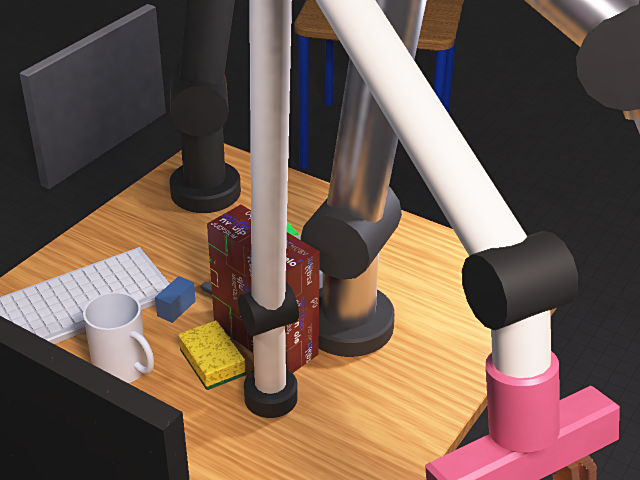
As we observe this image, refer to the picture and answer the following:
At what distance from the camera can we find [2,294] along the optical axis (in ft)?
5.190

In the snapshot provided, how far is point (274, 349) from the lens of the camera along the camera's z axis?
1.326 meters

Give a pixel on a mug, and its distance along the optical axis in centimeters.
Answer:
(121, 342), 138.7 centimeters

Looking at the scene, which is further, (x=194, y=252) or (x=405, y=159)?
(x=405, y=159)

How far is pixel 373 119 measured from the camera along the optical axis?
125.4cm

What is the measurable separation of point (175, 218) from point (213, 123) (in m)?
0.188

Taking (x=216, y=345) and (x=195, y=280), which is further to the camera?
(x=195, y=280)

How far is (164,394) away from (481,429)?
103.9 centimetres

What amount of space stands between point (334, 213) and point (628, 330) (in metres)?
1.404

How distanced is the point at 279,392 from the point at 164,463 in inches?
26.69

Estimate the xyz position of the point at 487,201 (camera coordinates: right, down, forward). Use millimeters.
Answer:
(120, -28, 736)

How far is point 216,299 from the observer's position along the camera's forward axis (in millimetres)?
1489

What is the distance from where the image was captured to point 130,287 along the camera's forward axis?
157.1cm

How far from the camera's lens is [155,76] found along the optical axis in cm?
320.8

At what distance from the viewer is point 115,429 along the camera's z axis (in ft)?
2.346

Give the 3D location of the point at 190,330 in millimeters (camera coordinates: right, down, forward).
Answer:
(-185, 130, 1474)

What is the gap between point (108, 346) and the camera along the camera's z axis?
4.551 ft

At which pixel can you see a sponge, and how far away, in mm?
(212, 355), 1434 mm

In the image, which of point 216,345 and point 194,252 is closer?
point 216,345
